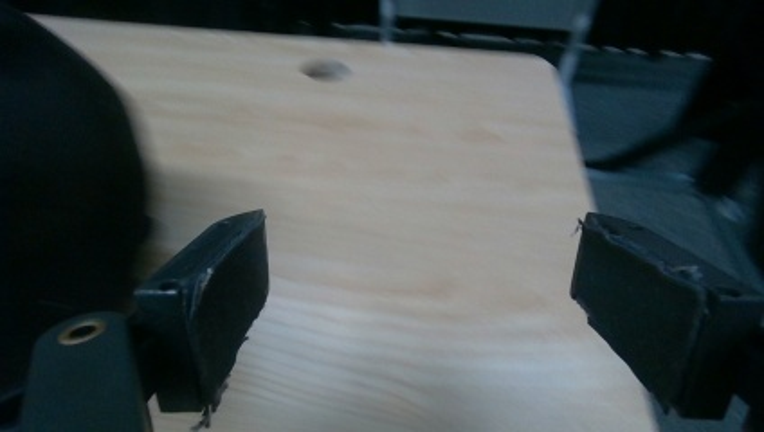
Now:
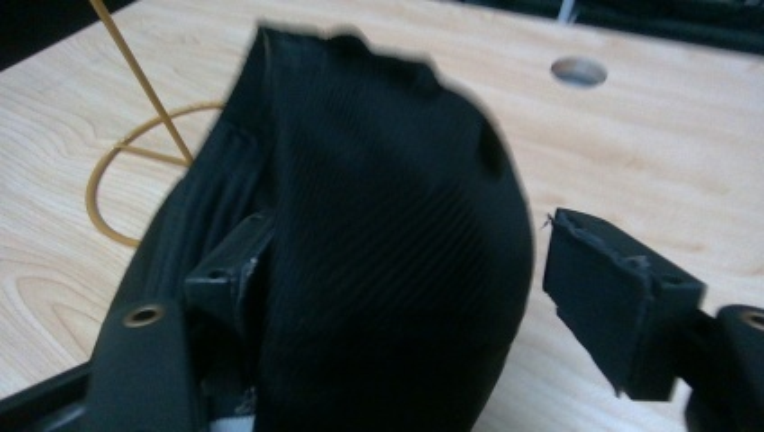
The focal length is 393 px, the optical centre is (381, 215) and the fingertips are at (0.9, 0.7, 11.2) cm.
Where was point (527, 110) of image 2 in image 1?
[277, 100]
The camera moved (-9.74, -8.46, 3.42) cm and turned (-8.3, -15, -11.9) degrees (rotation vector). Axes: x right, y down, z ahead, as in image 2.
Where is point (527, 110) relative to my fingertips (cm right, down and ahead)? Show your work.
Same point in image 1: (277, 100)
Lens distortion: small
Without the rotation = (277, 100) rotated by (8.3, 15, 11.9) degrees = (411, 30)
Shift in x = 411 − 527 = -116 px
Pixels from centre = 411 − 381 = 30 px
Depth = (focal length × move right − pixels from centre × move ahead) / shift = (393 × (-9.74) − 30 × 3.42) / (-116) = (-3827.82 − 102.6) / (-116) = -3930.42 / (-116) = 33.9 cm
Right of the camera = (x − centre x) × depth / focal length = (527 − 381) × 33.9 / 393 = 12.6 cm
Down from the camera = (y − centre y) × depth / focal length = (110 − 215) × 33.9 / 393 = -9.1 cm
From the fingertips = (right, down, depth) − fingertips = (12.6, -9.1, 33.9) − (0.9, 0.7, 11.2) = (11.7, -9.8, 22.7) cm
Between the fingers? no
